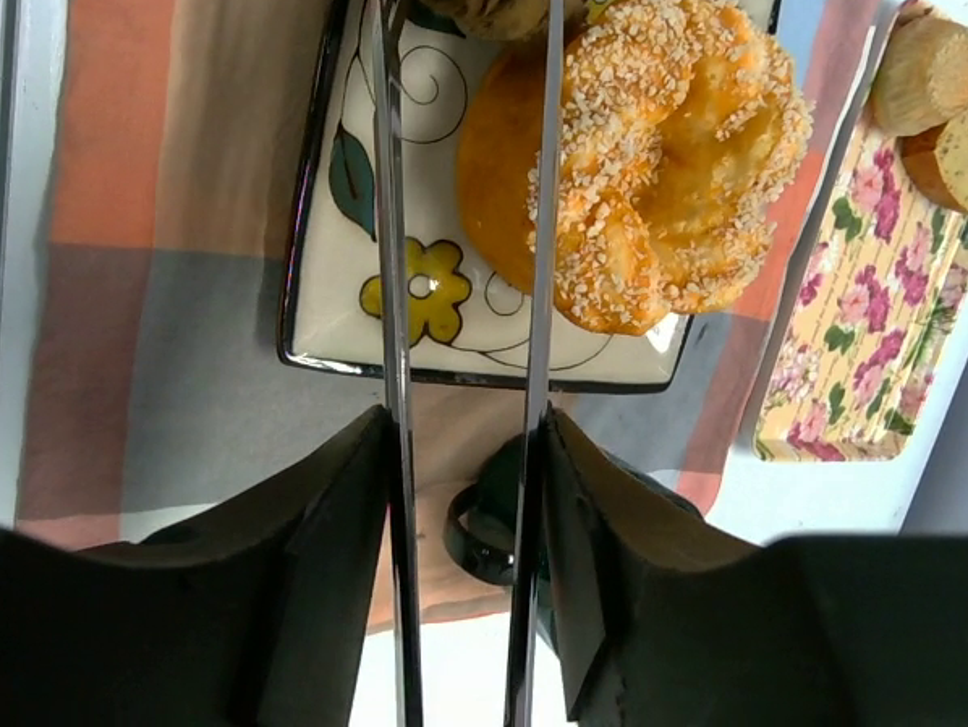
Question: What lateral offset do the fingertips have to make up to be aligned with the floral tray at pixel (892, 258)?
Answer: 29.1 cm right

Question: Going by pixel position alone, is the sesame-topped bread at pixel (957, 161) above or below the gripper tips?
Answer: above

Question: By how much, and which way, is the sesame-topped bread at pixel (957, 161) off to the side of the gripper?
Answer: 30.9 cm right

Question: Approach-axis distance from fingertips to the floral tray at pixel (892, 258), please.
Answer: 25.4 cm

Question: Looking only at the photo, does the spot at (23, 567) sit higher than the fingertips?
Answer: no

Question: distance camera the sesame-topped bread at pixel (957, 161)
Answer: 41.0 cm

